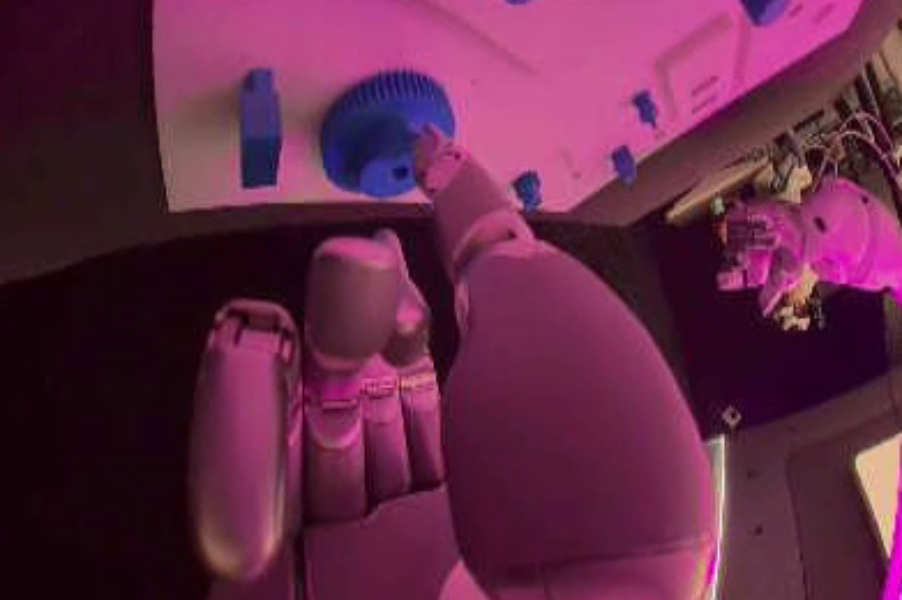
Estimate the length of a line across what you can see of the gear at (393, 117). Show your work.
Physical size ≈ 5.1 cm
Opposite edges: (342, 187), (424, 75)
Size in pixels = sqrt((424 - 342)^2 + (187 - 75)^2) = 139 px
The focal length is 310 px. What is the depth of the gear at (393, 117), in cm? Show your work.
Distance = focal length * physical size / size in pixels = 310 * 5.1 / 139 = 11.4 cm
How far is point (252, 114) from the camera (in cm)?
7.2
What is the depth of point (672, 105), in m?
0.19
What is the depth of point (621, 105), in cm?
18.1
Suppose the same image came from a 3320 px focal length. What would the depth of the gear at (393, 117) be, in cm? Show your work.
Distance = focal length * physical size / size in pixels = 3320 * 5.1 / 139 = 121.8 cm
